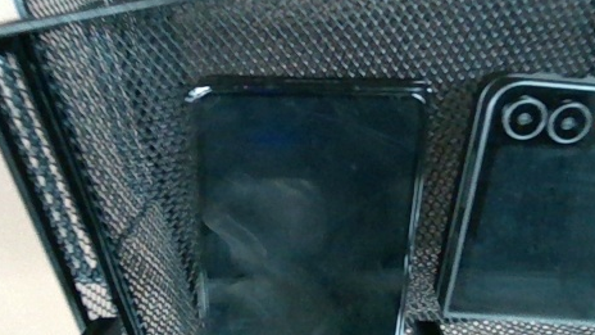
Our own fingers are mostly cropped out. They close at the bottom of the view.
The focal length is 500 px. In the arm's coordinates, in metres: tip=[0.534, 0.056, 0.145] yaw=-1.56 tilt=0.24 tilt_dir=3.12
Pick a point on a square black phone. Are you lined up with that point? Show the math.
Square black phone: at (585, 175)
Going straight down, the gripper lands at: (273, 317)
Gap right in the picture ≈ 0.095 m
Gap up in the picture ≈ 0.055 m
Picture right, in the arm's axes = (cos(yaw), sin(yaw)) = (cos(-1.56), sin(-1.56)) = (0.011, -1.000)
Picture up, in the arm's axes = (-sin(yaw), cos(yaw)) = (1.000, 0.011)
Move = gap right × picture right + gap up × picture up = 0.095 × (0.011, -1.000) + 0.055 × (1.000, 0.011) = (0.056, -0.094) m
Goal = tip + move = (0.534, 0.056) + (0.056, -0.094) = (0.590, -0.038) m
Length of the move = √(0.056² + (-0.094)²) = 0.109 m
Lined up (within 0.02 m)? 0.109 ≥ 0.02, so no
